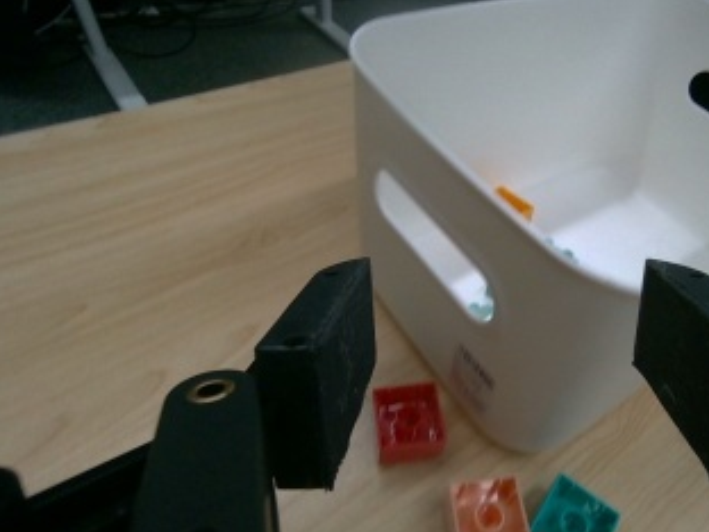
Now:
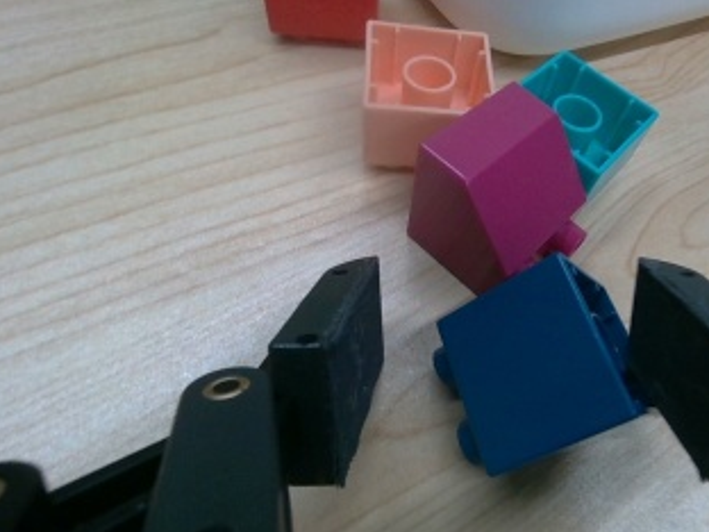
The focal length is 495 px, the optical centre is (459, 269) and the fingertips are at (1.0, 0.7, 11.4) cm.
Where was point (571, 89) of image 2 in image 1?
[564, 497]
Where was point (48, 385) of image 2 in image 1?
out of view
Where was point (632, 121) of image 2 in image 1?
[606, 523]
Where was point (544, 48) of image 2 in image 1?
[544, 449]
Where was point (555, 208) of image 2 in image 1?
out of view
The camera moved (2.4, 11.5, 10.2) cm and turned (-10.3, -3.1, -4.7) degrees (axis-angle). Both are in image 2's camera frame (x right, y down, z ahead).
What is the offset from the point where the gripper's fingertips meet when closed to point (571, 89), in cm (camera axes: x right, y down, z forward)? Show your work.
Match in image 1: (564, 497)
Lens distortion: small
Corrected for the turn = (564, 497) rotated by (10.3, 3.1, 4.7) degrees = (570, 407)
Shift in y = 407 − 89 = 318 px
Pixels from centre = 407 − 269 = 138 px
Depth = (focal length × move down − pixels from centre × move ahead) / shift = (495 × 11.5 − 138 × 10.2) / 318 = (5692.5 − 1407.6) / 318 = 4284.9 / 318 = 13.5 cm
Right of the camera = (x − centre x) × depth / focal length = (571 − 459) × 13.5 / 495 = 3.1 cm
Down from the camera = (y − centre y) × depth / focal length = (89 − 269) × 13.5 / 495 = -4.9 cm
From the fingertips = (right, down, depth) − fingertips = (3.1, -4.9, 13.5) − (1.0, 0.7, 11.4) = (2.1, -5.6, 2.1) cm
Between the fingers? no
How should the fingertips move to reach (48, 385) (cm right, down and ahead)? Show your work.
Match in image 1: out of view, so can't triangulate
Depth ≈ 9.4 cm
Right of the camera = (x − centre x) × depth / focal length = (48 − 459) × 9.4 / 495 = -7.8 cm
Down from the camera = (y − centre y) × depth / focal length = (385 − 269) × 9.4 / 495 = 2.2 cm
From the fingertips = (right, down, depth) − fingertips = (-7.8, 2.2, 9.4) − (1.0, 0.7, 11.4) = (-8.8, 1.5, -2.0) cm
Between the fingers? no
